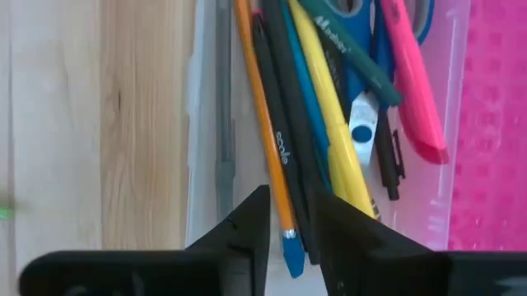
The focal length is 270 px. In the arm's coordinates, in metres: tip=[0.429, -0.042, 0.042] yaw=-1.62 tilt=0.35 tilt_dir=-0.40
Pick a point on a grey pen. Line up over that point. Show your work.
Grey pen: at (226, 167)
Spot straight below the gripper: (274, 181)
Offset right in the image ≈ -0.026 m
Offset up in the image ≈ 0.008 m
Image right, in the arm's axes = (cos(yaw), sin(yaw)) = (cos(-1.62), sin(-1.62)) = (-0.049, -0.999)
Image up, in the arm's axes = (-sin(yaw), cos(yaw)) = (0.999, -0.049)
Move = offset right × image right + offset up × image up = -0.026 × (-0.049, -0.999) + 0.008 × (0.999, -0.049) = (0.009, 0.026) m
Goal = tip + move = (0.429, -0.042) + (0.009, 0.026) = (0.438, -0.016) m
Length of the move = √(0.009² + 0.026²) = 0.028 m
Lined up before moving (within 0.02 m)? 0.028 ≥ 0.02, so no
